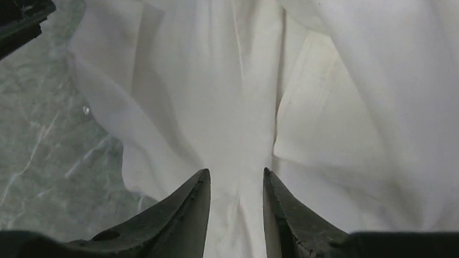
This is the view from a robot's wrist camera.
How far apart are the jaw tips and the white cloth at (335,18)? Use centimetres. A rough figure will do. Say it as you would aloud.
eight centimetres
